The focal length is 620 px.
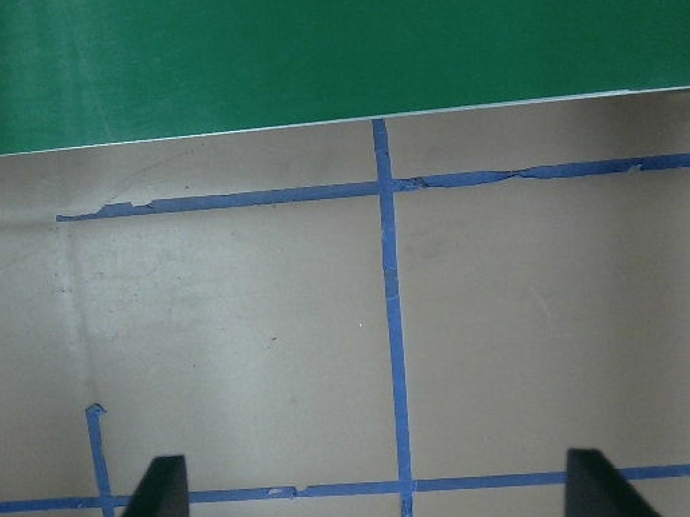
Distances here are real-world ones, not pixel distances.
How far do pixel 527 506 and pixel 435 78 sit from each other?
0.346 meters

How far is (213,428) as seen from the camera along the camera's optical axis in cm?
49.5

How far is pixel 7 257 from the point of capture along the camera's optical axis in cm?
47.1

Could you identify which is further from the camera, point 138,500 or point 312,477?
point 312,477

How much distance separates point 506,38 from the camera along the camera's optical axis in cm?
36.7

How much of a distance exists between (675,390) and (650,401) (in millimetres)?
20

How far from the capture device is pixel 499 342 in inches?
18.75

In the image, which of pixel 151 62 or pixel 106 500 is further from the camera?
pixel 106 500

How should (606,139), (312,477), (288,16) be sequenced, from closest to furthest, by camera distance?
1. (288,16)
2. (606,139)
3. (312,477)

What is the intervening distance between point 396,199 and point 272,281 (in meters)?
0.112

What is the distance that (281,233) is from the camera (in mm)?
463

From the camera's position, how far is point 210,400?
0.491 m

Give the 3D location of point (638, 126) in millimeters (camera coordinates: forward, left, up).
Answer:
(443, -209, 94)

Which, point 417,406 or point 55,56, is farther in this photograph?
point 417,406

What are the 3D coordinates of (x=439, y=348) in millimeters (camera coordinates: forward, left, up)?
(478, -72, -69)

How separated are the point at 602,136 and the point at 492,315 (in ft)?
0.498

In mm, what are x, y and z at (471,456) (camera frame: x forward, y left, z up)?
(495, -99, -156)

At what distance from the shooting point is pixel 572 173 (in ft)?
1.477

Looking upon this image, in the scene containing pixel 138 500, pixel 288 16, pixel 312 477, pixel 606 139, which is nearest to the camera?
pixel 138 500

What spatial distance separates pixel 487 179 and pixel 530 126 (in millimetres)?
48

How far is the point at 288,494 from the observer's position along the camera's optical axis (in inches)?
19.89

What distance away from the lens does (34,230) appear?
46.7 cm

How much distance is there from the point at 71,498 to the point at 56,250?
0.687 ft
